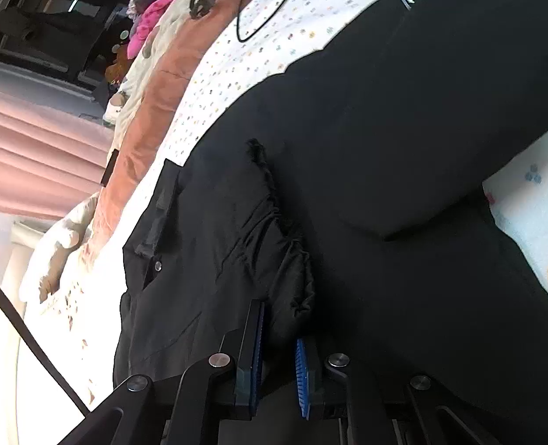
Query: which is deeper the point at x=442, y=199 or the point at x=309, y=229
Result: the point at x=309, y=229
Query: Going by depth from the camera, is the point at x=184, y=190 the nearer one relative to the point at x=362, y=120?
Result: nope
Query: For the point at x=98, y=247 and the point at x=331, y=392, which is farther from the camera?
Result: the point at x=98, y=247
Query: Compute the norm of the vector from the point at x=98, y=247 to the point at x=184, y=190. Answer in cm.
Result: around 59.2 centimetres
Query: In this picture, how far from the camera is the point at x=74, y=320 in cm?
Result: around 74.9 centimetres
